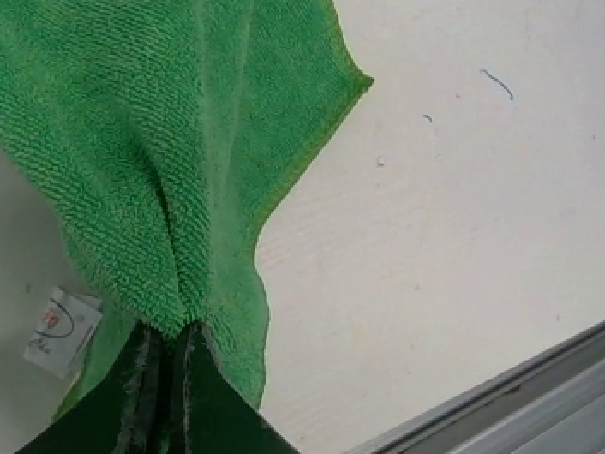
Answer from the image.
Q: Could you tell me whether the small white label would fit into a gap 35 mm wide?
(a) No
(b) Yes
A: b
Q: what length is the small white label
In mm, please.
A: 26 mm
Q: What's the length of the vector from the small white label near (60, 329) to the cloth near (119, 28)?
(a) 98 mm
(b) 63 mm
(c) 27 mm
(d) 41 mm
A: a
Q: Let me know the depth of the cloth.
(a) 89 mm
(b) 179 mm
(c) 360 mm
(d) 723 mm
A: b
